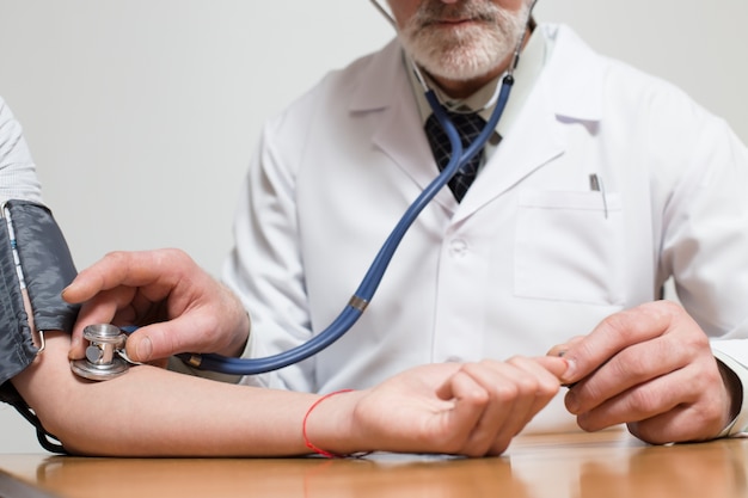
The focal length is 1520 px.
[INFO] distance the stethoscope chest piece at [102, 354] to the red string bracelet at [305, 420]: 0.7 feet
